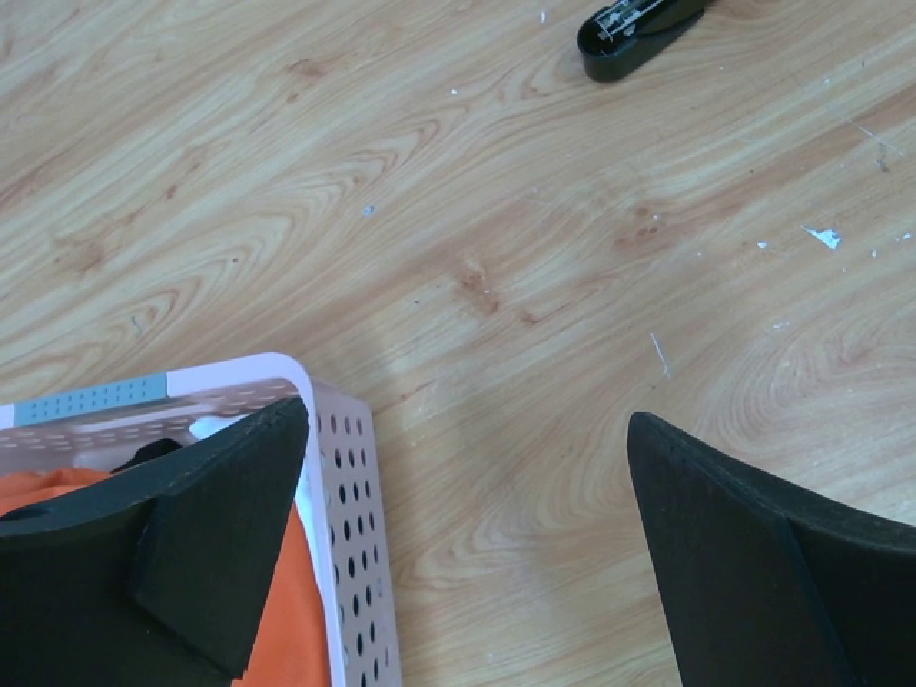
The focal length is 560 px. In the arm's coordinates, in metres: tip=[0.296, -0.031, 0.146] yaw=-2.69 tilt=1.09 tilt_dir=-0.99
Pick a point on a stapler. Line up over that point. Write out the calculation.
Stapler: at (621, 36)
Where the gripper would land: (533, 440)
Offset right in the image ≈ 0.049 m
Offset up in the image ≈ 0.194 m
Image right, in the arm's axes = (cos(yaw), sin(yaw)) = (cos(-2.69), sin(-2.69)) = (-0.900, -0.436)
Image up, in the arm's axes = (-sin(yaw), cos(yaw)) = (0.436, -0.900)
Move = offset right × image right + offset up × image up = 0.049 × (-0.900, -0.436) + 0.194 × (0.436, -0.900) = (0.040, -0.196) m
Target = tip + move = (0.296, -0.031) + (0.040, -0.196) = (0.336, -0.227) m
Length of the move = √(0.040² + (-0.196)²) = 0.200 m
Lined up before moving (within 0.02 m)? 0.200 ≥ 0.02, so no
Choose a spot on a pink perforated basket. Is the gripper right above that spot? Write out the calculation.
Pink perforated basket: at (83, 428)
Where the gripper would land: (533, 440)
Offset right in the image ≈ -0.206 m
Offset up in the image ≈ 0.000 m
Image right, in the arm's axes = (cos(yaw), sin(yaw)) = (cos(-2.69), sin(-2.69)) = (-0.900, -0.436)
Image up, in the arm's axes = (-sin(yaw), cos(yaw)) = (0.436, -0.900)
Move = offset right × image right + offset up × image up = -0.206 × (-0.900, -0.436) + 0.000 × (0.436, -0.900) = (0.185, 0.090) m
Target = tip + move = (0.296, -0.031) + (0.185, 0.090) = (0.481, 0.059) m
Length of the move = √(0.185² + 0.090²) = 0.206 m
Lined up (within 0.02 m)? 0.206 ≥ 0.02, so no
